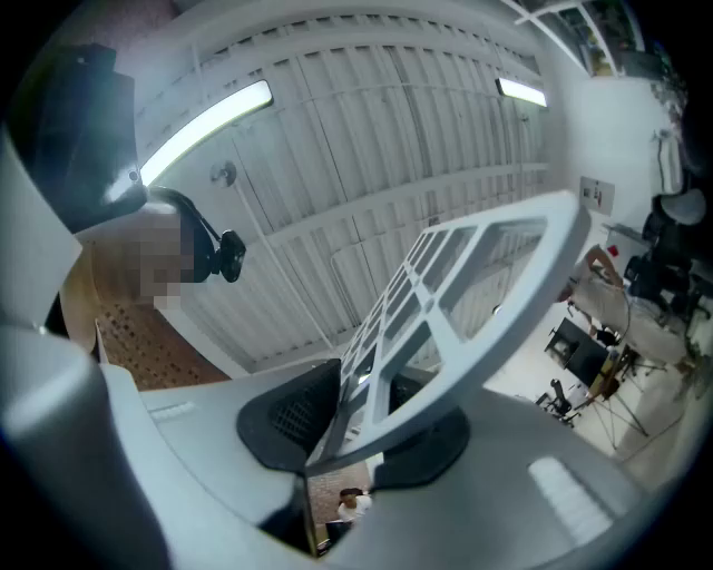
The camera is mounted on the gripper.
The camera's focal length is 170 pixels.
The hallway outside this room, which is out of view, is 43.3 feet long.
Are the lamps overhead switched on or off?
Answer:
The lamps overhead are switched on.
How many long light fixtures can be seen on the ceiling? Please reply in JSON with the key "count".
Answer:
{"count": 2}
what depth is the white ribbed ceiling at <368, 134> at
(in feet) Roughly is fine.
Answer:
4 ft
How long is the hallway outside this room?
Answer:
43.3 feet
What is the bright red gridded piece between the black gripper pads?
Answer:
The gridded piece is not red; it is a pale grey or white frame with open slots.
